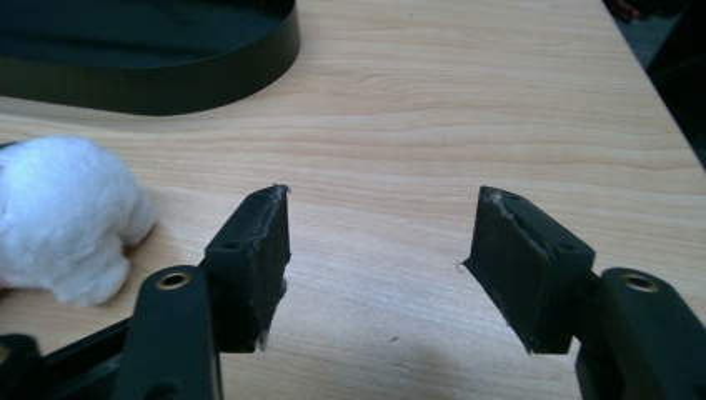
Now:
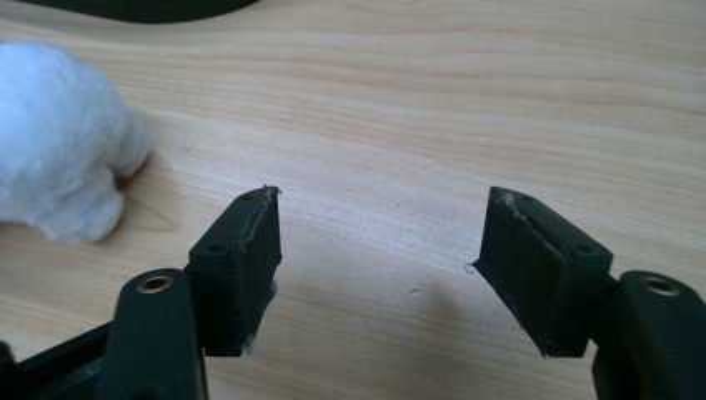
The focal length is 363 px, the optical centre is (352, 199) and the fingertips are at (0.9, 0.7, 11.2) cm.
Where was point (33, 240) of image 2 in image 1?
[44, 306]
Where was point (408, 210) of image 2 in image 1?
[387, 265]
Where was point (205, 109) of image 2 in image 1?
[206, 184]
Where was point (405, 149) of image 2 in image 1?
[383, 210]
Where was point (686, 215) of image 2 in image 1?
[644, 258]
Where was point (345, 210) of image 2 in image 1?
[329, 268]
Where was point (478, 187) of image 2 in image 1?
[450, 241]
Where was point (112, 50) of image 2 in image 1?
[128, 139]
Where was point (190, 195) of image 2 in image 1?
[190, 260]
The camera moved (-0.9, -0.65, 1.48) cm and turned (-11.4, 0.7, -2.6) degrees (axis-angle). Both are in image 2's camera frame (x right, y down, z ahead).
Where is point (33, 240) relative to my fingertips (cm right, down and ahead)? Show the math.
Match in image 1: (44, 306)
Lens distortion: small
Corrected for the turn = (44, 306) rotated by (11.4, -0.7, 2.6) degrees = (44, 218)
Shift in y = 218 - 240 = -22 px
Pixels from centre = 218 - 199 = 19 px
Depth = (focal length · move down - pixels from centre · move ahead) / shift = (363 · (-0.65) - 19 · 1.48) / (-22) = (-235.95 - 28.12) / (-22) = -264.07 / (-22) = 12.0 cm
Right of the camera = (x - centre x) · depth / focal length = (33 - 352) · 12.0 / 363 = -10.5 cm
Down from the camera = (y - centre y) · depth / focal length = (240 - 199) · 12.0 / 363 = 1.4 cm
From the fingertips = (right, down, depth) - fingertips = (-10.5, 1.4, 12.0) - (0.9, 0.7, 11.2) = (-11.4, 0.7, 0.8) cm
Between the fingers? no
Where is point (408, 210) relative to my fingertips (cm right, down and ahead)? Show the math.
Match in image 1: (387, 265)
Lens distortion: small
Corrected for the turn = (387, 265) rotated by (11.4, -0.7, 2.6) degrees = (381, 193)
Shift in x = 381 - 408 = -27 px
Pixels from centre = 381 - 352 = 29 px
Depth = (focal length · move right - pixels from centre · move ahead) / shift = (363 · (-0.9) - 29 · 1.48) / (-27) = (-326.7 - 42.92) / (-27) = -369.62 / (-27) = 13.7 cm
Right of the camera = (x - centre x) · depth / focal length = (408 - 352) · 13.7 / 363 = 2.1 cm
Down from the camera = (y - centre y) · depth / focal length = (210 - 199) · 13.7 / 363 = 0.4 cm
From the fingertips = (right, down, depth) - fingertips = (2.1, 0.4, 13.7) - (0.9, 0.7, 11.2) = (1.2, -0.3, 2.5) cm
Between the fingers? no
